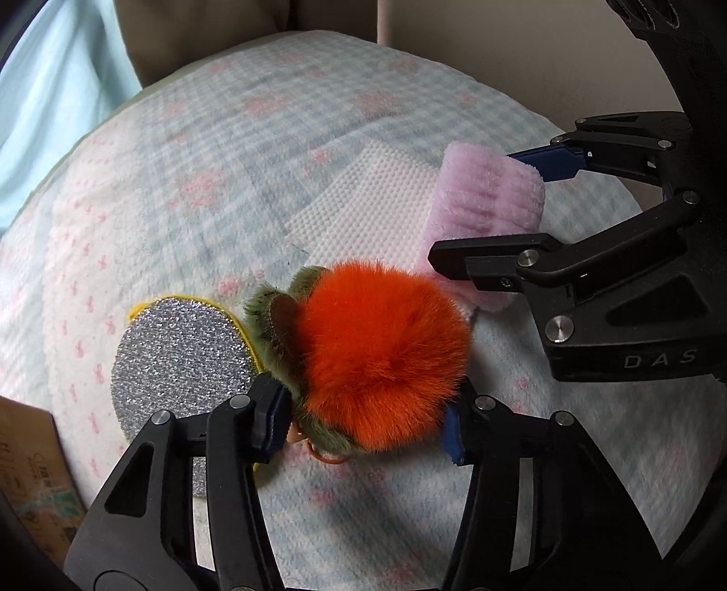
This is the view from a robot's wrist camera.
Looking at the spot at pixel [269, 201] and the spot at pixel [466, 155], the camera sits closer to the spot at pixel [466, 155].
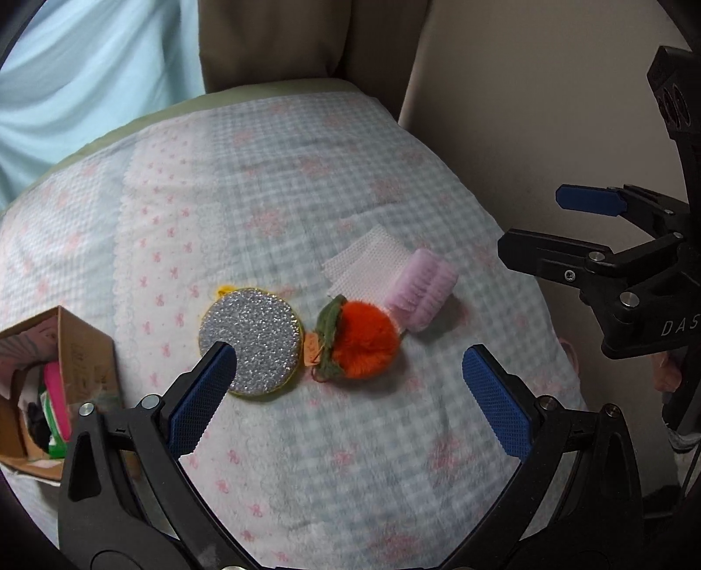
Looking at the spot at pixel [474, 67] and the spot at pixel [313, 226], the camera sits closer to the spot at pixel [313, 226].
